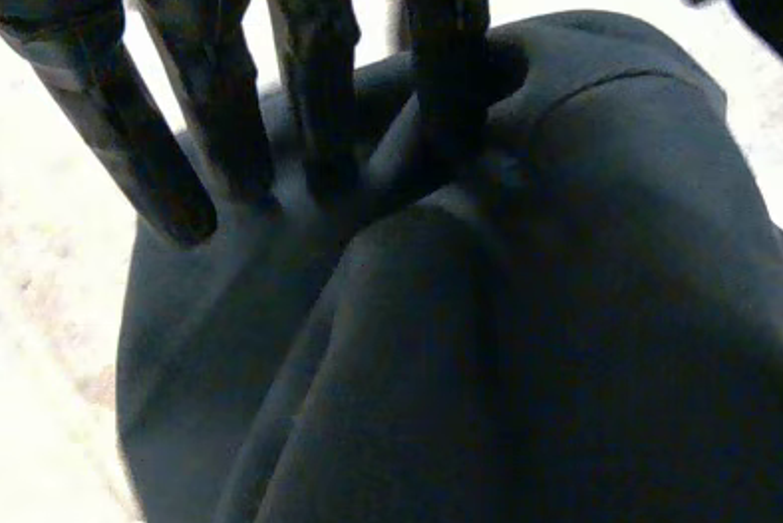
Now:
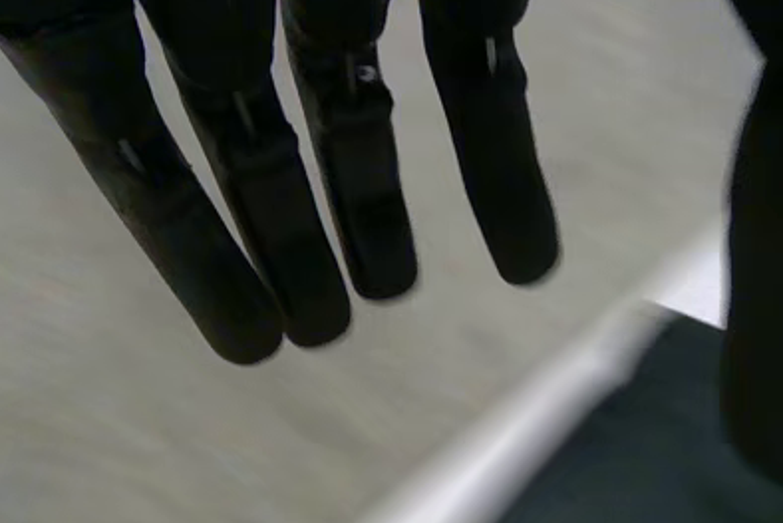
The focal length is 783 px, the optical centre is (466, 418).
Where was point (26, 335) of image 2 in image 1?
out of view
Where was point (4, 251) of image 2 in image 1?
out of view
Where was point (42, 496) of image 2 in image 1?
out of view
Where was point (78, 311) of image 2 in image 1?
out of view
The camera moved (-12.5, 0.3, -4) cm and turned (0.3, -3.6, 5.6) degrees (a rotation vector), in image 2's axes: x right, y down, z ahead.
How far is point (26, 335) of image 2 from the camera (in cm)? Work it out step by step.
Same point in image 1: out of view, so can't triangulate
Depth ~ 57.7 cm
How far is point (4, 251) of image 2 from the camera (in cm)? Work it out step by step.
Same point in image 1: out of view, so can't triangulate
Depth ~ 56.7 cm
